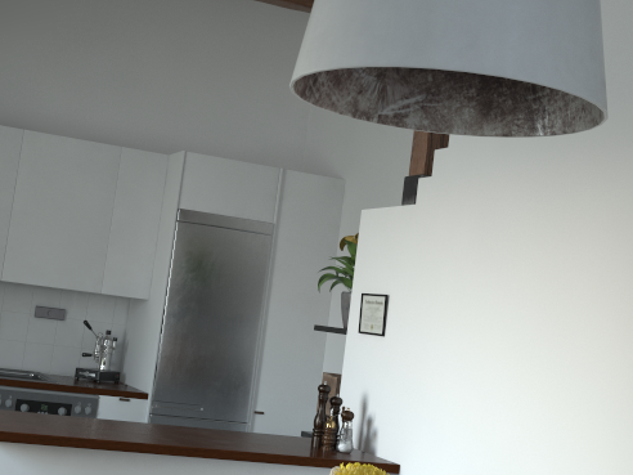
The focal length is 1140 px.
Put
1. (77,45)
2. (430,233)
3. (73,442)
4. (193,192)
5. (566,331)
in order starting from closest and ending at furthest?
(566,331), (73,442), (430,233), (193,192), (77,45)

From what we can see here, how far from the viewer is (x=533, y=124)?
2772 mm

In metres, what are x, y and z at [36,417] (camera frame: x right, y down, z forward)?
(-1.15, 0.74, 4.66)

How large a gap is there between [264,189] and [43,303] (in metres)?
1.59

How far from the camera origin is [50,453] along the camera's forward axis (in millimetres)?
4198

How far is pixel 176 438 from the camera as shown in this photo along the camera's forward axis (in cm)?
459

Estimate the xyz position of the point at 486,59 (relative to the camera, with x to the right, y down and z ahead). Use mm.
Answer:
(327, -342, 2198)

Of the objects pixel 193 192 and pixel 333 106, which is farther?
pixel 193 192

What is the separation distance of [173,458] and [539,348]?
4.79ft

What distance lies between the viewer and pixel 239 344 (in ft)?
22.5

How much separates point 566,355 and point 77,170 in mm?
3864

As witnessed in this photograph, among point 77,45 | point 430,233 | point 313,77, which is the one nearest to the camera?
point 313,77

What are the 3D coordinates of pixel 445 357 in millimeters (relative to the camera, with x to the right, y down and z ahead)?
(504, 466, 4499)

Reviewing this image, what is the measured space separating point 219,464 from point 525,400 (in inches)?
48.9

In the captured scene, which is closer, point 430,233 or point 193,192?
point 430,233

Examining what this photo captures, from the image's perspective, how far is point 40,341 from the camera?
7168 mm

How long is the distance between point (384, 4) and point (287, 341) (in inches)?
193

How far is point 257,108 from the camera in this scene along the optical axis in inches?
306

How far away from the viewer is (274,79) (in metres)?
7.84

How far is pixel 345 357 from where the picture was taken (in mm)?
5333

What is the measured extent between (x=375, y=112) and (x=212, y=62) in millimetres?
4971

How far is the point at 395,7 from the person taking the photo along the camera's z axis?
2252 millimetres

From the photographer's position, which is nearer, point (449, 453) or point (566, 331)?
point (566, 331)
